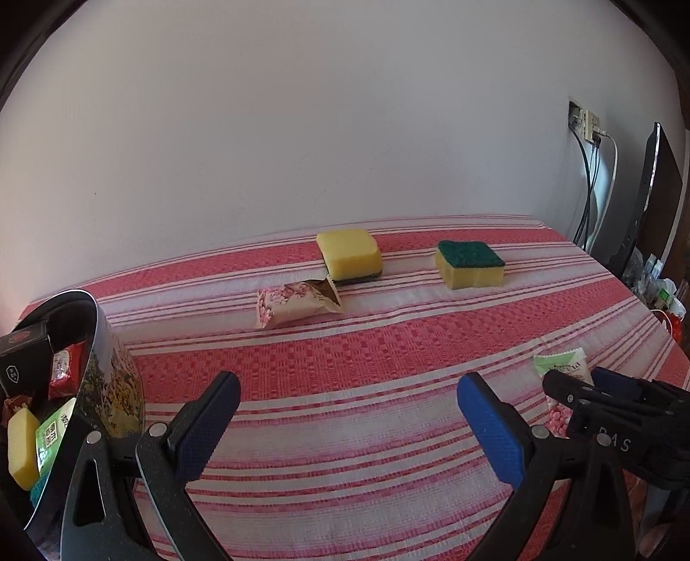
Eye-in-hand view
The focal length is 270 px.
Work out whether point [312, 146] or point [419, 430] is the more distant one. I think point [312, 146].
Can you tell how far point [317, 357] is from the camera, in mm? The camera is 184 mm from point [317, 357].
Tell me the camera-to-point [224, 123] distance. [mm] About 257 mm from the camera.
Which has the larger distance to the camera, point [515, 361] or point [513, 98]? I think point [513, 98].
